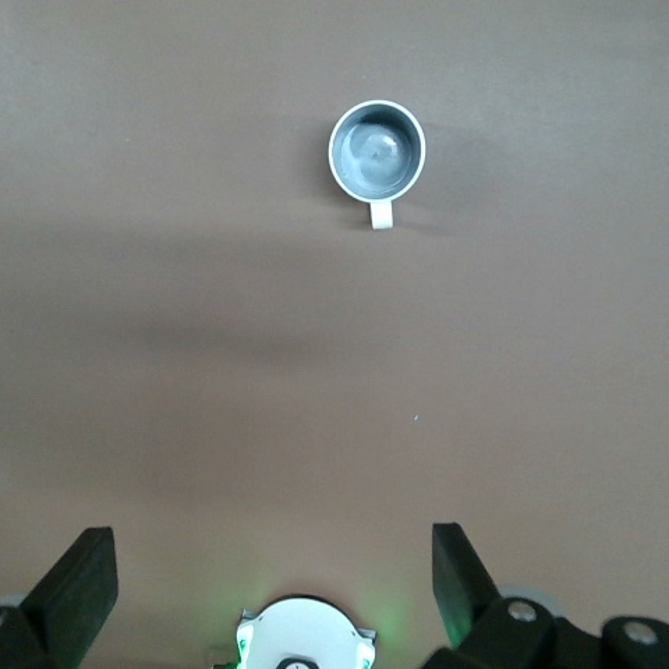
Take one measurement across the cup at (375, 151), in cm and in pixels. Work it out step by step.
True span ≈ 9.5 cm
Edge pixels: (352, 197), (399, 106)
Span in pixels = √((399 − 352)² + (197 − 106)²) = 102 px
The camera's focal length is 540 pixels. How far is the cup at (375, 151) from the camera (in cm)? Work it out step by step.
Distance from the camera = focal length × true span / span in pixels = 540 × 9.5 / 102 = 50.3 cm
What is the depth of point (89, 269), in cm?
63.2
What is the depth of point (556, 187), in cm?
54.5
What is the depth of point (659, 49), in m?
0.50
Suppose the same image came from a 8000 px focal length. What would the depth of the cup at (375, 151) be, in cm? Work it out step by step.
Distance from the camera = focal length × true span / span in pixels = 8000 × 9.5 / 102 = 745.1 cm
